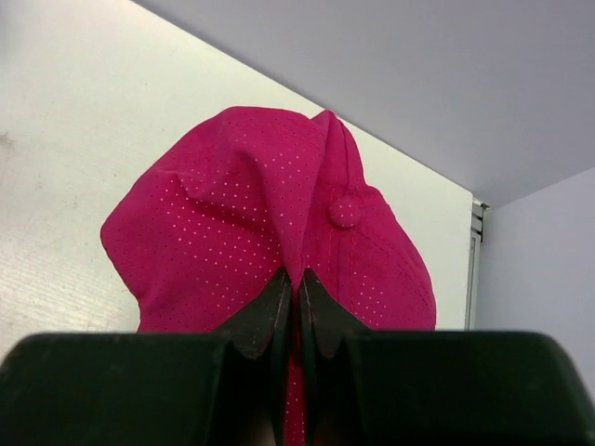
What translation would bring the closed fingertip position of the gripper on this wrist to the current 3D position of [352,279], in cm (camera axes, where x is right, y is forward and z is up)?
(2.6, -0.1, -0.4)

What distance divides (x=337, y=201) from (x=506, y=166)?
20.46 inches

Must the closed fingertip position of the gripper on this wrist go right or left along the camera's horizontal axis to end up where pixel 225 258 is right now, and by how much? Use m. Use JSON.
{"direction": "left", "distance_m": 0.025}

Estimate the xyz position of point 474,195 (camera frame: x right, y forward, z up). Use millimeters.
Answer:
(316, 643, 46)

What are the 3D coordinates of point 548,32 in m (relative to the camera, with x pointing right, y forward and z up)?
(0.270, 0.386, 0.202)

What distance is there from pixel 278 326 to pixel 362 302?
0.065m

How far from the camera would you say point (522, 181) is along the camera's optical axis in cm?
58.1

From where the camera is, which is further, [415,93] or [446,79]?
[415,93]

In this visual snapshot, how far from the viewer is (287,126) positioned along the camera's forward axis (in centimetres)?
15.4

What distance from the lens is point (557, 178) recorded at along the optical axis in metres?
0.554

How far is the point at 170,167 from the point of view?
15.7 centimetres

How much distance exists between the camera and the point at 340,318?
0.088m

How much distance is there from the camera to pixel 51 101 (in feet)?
1.329

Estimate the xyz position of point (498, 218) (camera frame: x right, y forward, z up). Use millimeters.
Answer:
(357, 639, 5)

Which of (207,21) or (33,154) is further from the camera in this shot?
(207,21)

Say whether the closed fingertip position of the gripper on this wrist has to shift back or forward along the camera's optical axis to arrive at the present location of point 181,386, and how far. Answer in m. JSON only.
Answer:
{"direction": "back", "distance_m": 0.117}

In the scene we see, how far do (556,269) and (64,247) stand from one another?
2.013ft

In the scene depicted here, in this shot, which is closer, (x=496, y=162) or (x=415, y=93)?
(x=415, y=93)

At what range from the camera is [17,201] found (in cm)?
36.0

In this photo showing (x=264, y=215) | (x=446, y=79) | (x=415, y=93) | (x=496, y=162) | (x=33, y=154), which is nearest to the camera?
(x=264, y=215)

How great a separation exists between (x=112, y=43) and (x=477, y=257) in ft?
2.074

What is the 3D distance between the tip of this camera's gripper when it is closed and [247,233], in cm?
2.2

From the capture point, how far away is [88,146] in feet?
1.328

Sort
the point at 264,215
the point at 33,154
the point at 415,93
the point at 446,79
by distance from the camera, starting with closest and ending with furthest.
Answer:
the point at 264,215, the point at 33,154, the point at 446,79, the point at 415,93

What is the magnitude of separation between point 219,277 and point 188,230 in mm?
23

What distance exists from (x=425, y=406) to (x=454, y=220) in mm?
620

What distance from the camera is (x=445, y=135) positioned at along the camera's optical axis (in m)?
0.546
